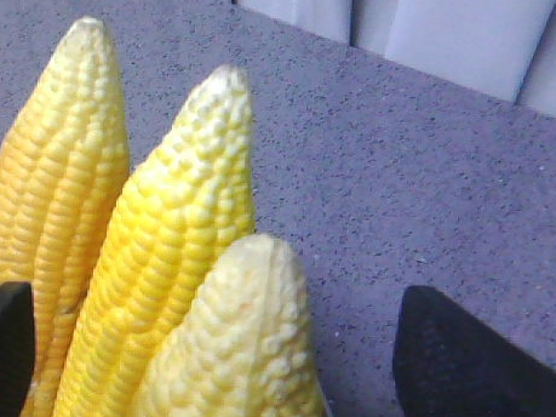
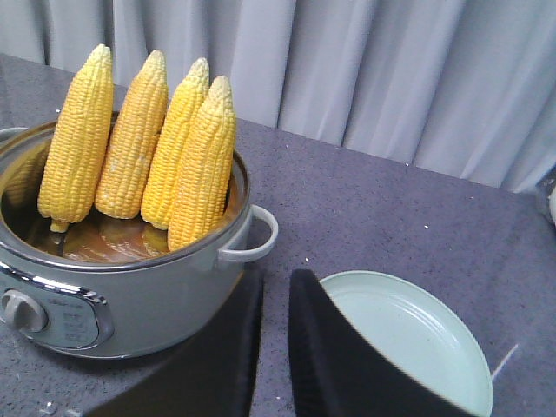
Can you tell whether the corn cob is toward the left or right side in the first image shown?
left
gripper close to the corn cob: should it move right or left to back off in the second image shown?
right
